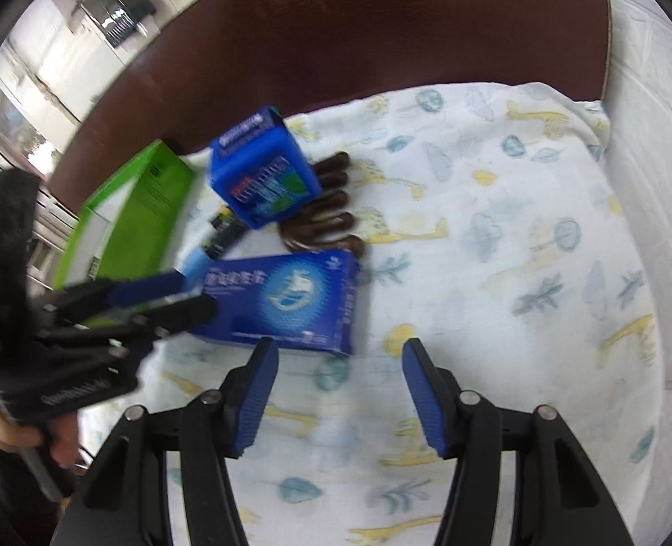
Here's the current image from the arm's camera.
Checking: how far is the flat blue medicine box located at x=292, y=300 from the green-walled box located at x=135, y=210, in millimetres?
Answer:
196 mm.
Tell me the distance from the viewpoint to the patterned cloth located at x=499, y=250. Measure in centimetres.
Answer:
13.2 cm.
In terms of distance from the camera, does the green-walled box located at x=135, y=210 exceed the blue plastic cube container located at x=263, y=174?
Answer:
Yes.
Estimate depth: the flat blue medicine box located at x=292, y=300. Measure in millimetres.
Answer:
146 mm.
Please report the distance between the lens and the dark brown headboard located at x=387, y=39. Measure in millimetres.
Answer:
143 mm.
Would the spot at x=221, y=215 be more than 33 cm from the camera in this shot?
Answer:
No.
